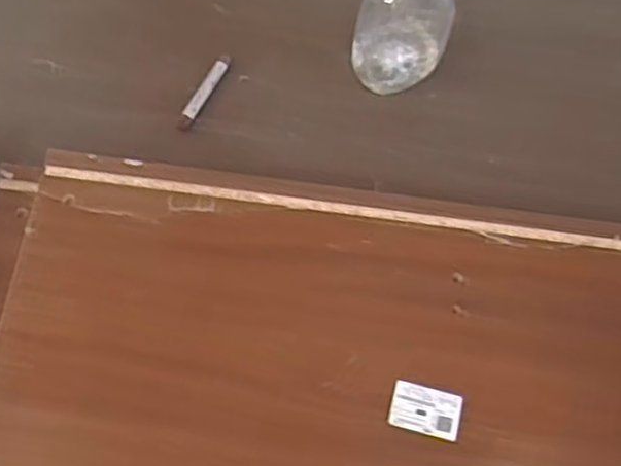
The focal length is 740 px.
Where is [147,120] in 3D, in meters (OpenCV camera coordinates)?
(-0.176, -0.121, 0.804)

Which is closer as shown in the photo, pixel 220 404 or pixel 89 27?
pixel 220 404

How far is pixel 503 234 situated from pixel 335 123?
0.766 ft

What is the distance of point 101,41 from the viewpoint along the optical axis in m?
0.85

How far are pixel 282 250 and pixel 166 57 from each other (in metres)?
0.28

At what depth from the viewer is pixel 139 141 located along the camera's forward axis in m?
0.80

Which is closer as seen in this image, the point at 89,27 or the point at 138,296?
the point at 138,296

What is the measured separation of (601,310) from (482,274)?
0.384 ft

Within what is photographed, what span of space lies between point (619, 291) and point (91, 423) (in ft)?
1.66

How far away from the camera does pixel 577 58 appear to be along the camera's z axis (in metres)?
1.02

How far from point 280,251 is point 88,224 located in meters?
0.18

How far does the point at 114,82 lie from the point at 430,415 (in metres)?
0.49

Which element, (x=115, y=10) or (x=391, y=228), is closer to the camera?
(x=391, y=228)

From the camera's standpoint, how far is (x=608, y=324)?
704 millimetres

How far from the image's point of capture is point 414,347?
2.299ft

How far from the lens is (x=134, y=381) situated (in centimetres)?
68.2

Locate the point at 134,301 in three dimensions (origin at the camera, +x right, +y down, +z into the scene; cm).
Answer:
(-16.5, 6.5, 69.5)

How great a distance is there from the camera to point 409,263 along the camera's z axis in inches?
28.03

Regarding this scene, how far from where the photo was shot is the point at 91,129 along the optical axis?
2.624 ft

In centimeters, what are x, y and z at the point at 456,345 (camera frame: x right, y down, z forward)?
(13.7, 10.5, 69.9)

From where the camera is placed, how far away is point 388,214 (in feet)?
2.42
